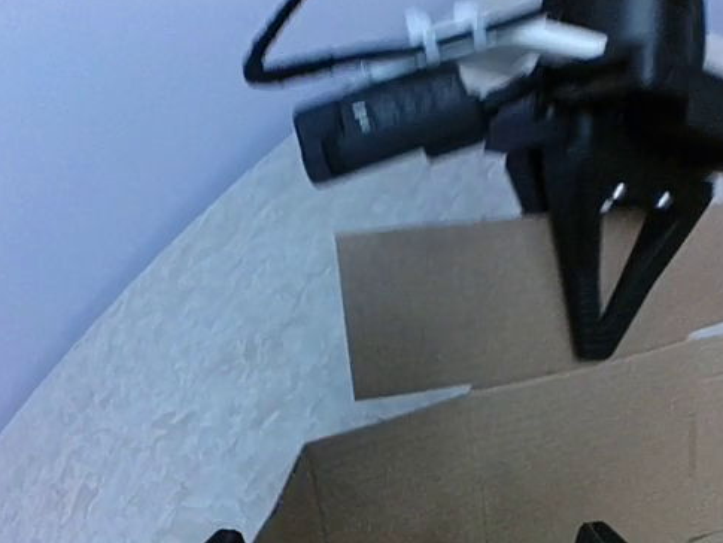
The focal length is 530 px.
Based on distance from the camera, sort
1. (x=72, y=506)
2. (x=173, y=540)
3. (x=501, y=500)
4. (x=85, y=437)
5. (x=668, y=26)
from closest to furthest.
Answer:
1. (x=668, y=26)
2. (x=501, y=500)
3. (x=173, y=540)
4. (x=72, y=506)
5. (x=85, y=437)

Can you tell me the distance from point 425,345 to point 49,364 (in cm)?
54.4

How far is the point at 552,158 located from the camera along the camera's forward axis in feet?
0.521

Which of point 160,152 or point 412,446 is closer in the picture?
point 412,446

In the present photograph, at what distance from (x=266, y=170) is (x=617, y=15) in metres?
0.478

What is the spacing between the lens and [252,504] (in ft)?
1.099

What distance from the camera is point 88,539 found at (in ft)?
1.207

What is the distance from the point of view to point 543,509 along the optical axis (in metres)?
0.186

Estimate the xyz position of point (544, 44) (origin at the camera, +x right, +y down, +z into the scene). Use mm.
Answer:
(52, -67, 138)

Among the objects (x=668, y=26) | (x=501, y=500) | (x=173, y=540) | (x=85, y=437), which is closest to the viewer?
(x=668, y=26)

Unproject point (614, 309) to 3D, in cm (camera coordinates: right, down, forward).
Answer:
(9.0, 1.3, 17.3)

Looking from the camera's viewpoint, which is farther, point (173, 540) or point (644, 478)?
point (173, 540)

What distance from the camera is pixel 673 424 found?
0.616 feet

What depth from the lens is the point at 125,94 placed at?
1.596 ft

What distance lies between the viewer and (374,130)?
14.4 cm

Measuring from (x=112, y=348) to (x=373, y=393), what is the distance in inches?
16.58

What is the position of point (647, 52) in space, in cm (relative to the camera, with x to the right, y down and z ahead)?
(8.2, -6.5, 12.9)

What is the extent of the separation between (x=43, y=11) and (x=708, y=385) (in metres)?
0.576

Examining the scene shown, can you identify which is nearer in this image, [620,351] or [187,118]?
[620,351]

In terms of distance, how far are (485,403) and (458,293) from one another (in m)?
0.041

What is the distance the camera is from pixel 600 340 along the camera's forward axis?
0.575ft

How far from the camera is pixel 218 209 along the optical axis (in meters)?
0.572

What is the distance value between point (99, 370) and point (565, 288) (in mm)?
474
